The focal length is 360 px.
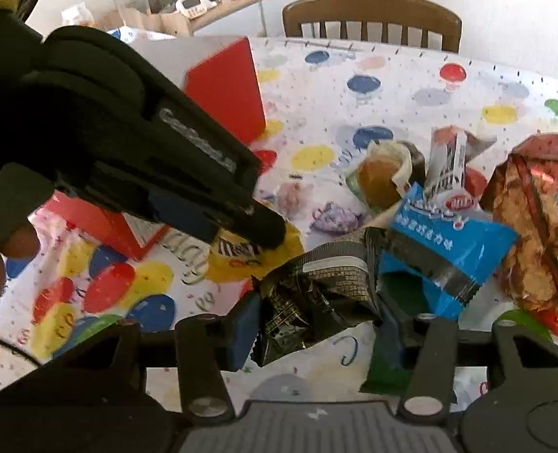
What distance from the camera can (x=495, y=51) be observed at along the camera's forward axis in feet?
2.944

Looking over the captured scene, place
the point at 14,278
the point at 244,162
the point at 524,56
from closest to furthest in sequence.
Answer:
the point at 244,162 < the point at 14,278 < the point at 524,56

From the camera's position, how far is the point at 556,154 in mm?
183

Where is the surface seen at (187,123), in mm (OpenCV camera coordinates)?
(-27, -29, 100)

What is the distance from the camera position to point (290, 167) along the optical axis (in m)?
0.329

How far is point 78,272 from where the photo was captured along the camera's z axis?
0.932 feet

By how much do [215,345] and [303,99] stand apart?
383 mm

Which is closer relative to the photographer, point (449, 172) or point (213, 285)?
point (449, 172)

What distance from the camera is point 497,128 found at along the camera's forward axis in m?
0.324

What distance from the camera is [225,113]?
325mm

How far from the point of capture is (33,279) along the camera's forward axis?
28.7 centimetres

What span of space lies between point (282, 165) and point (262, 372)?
0.632ft

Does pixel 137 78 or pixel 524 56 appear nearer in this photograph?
pixel 137 78

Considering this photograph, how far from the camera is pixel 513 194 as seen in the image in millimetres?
177

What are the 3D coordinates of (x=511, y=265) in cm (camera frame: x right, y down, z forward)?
(12.3, 2.2, 16.6)

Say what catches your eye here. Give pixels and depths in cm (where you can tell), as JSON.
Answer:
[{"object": "yellow packet", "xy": [242, 258], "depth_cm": 18.2}, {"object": "black snack packet", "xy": [320, 292], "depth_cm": 12.8}, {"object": "green packet", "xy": [389, 355]}, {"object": "red-brown chip bag", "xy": [546, 228], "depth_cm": 15.2}, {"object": "wrapped bun", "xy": [379, 174], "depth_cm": 26.0}, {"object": "blue wafer pack", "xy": [443, 248], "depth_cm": 18.1}]

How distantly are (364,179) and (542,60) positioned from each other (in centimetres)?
102.8

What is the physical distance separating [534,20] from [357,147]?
94.5 centimetres
